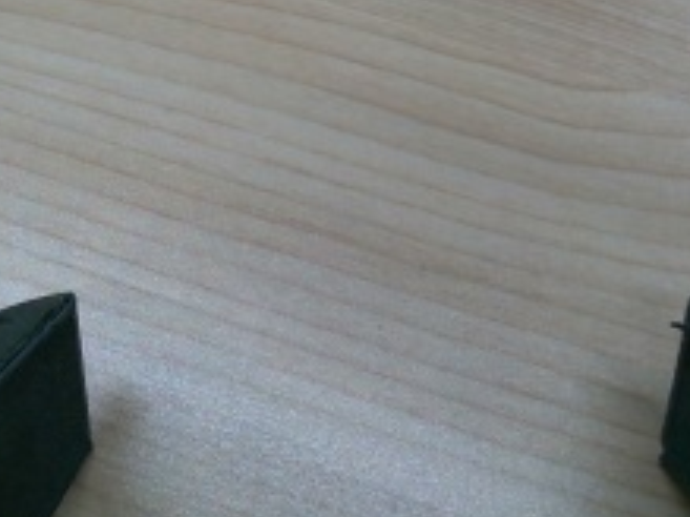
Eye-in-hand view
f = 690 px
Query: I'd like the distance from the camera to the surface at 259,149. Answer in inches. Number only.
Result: 5.0
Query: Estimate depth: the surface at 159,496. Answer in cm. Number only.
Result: 9.7
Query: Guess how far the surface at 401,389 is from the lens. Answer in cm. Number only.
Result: 10.7
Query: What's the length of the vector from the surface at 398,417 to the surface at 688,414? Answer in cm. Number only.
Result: 4.0
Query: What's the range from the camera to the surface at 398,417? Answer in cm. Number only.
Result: 10.5
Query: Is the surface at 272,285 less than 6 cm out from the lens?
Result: no
